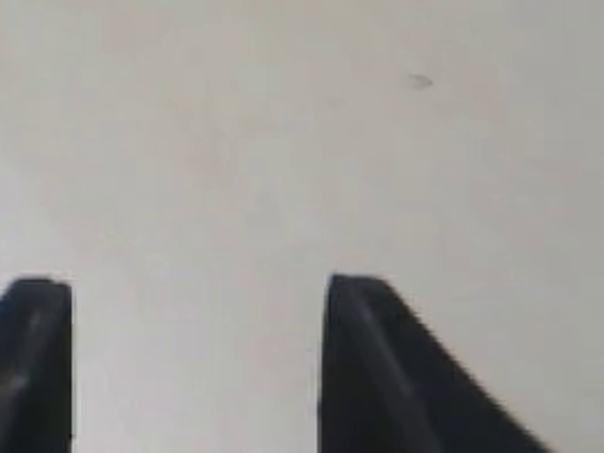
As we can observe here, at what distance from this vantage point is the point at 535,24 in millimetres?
426

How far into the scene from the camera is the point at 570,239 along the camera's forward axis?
0.348 m

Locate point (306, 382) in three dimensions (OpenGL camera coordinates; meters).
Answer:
(0.001, -0.039, -0.301)

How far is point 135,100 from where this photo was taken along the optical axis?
1.218ft

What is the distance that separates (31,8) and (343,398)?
322mm

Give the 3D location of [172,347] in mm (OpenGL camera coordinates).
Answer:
(-34, -31, -303)

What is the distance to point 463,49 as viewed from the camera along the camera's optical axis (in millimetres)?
410

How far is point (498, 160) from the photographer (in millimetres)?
370

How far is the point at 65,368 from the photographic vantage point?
4.30 inches

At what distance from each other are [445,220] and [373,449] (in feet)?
0.824

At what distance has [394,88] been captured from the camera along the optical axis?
390mm

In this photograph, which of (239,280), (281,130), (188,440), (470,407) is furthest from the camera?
(281,130)

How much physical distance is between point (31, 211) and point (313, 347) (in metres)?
0.092

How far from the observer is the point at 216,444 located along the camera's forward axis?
0.286 metres

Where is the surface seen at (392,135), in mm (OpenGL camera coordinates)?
(29, 30, -372)

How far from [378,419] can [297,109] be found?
284 mm

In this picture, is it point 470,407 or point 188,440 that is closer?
point 470,407

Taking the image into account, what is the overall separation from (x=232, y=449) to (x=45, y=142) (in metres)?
0.121

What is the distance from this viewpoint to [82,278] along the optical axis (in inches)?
12.46

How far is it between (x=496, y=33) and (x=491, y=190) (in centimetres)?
8.5

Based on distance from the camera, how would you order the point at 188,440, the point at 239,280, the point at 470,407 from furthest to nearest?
the point at 239,280, the point at 188,440, the point at 470,407

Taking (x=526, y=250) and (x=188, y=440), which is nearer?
(x=188, y=440)
